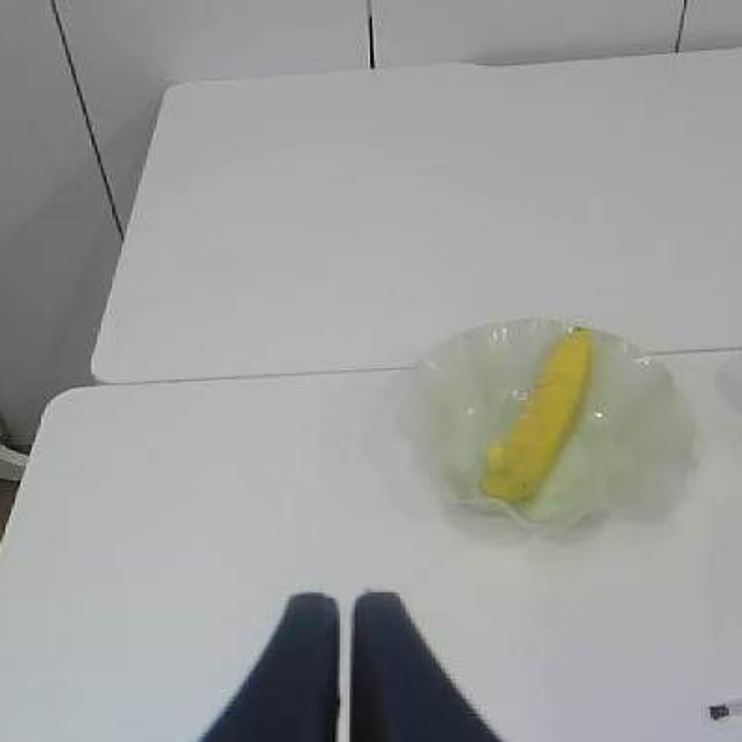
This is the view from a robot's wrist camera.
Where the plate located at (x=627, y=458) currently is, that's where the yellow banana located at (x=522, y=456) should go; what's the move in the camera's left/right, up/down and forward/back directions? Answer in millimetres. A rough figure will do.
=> 90 right, 3 down, 43 forward
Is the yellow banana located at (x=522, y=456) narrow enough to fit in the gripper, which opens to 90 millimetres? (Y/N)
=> Y
